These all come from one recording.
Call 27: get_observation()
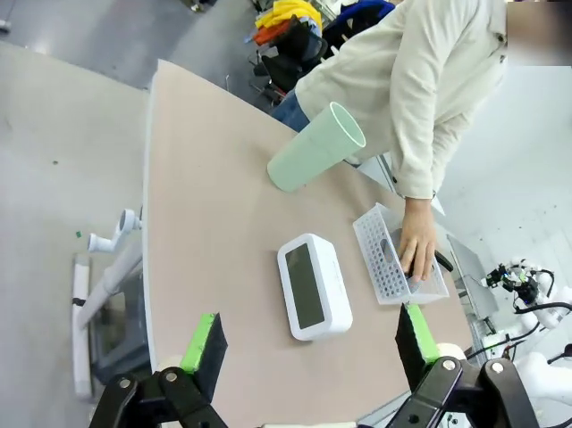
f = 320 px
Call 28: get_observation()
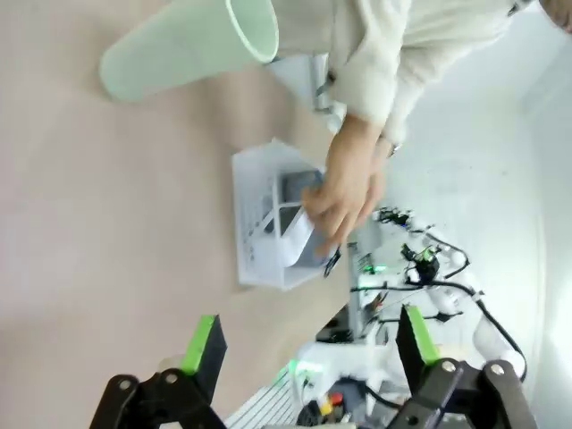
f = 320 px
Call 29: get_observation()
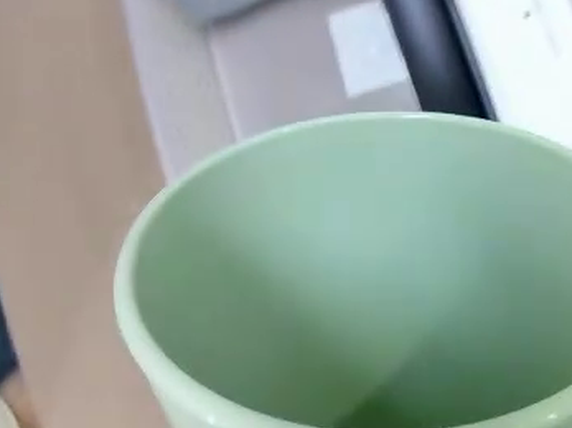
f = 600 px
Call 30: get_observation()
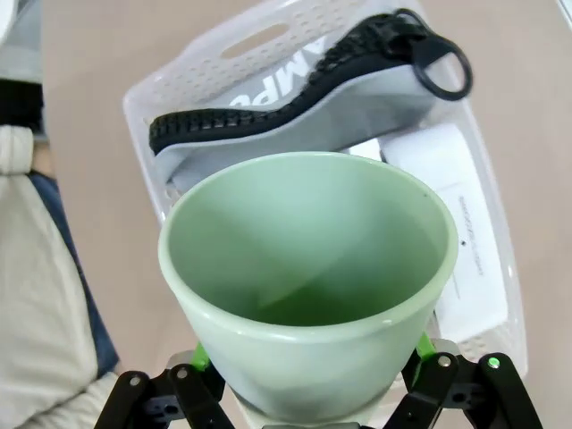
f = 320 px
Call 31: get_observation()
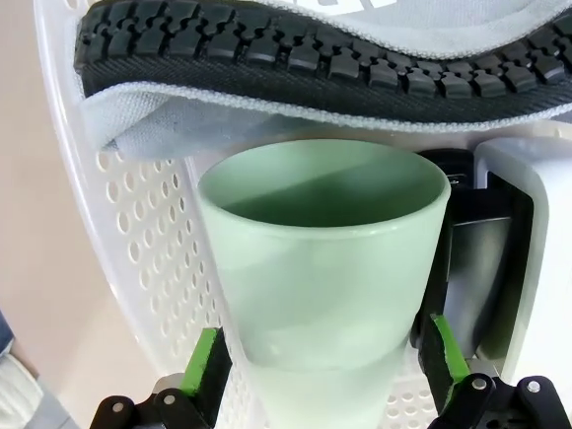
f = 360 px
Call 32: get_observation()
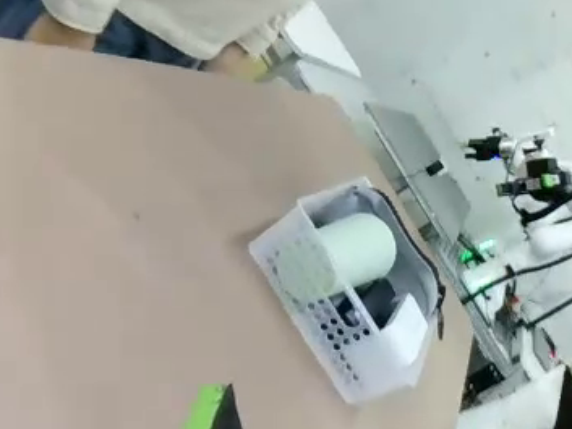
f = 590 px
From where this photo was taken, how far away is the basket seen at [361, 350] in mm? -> Approximately 552 mm.
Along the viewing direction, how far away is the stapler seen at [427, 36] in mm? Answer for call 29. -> Approximately 270 mm.
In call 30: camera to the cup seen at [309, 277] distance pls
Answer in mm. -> Approximately 139 mm.
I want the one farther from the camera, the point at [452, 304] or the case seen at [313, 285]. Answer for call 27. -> The point at [452, 304].
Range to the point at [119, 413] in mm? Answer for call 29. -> Approximately 394 mm.
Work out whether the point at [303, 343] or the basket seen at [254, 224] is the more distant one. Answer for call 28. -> The point at [303, 343].
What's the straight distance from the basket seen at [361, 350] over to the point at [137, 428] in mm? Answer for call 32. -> Approximately 268 mm.
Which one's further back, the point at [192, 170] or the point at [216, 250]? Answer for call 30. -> The point at [192, 170].
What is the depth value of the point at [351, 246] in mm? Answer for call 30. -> Approximately 128 mm.
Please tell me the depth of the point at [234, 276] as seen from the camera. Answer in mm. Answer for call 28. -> Approximately 460 mm.
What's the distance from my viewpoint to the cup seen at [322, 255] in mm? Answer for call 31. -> Approximately 85 mm.
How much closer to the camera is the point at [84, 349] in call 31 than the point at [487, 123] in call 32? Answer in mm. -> 3173 mm.
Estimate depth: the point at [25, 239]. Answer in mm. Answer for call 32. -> Approximately 350 mm.
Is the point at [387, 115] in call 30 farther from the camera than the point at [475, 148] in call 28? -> Nope.
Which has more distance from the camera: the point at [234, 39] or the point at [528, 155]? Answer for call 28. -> The point at [528, 155].
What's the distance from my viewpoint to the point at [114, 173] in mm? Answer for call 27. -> Approximately 1208 mm.
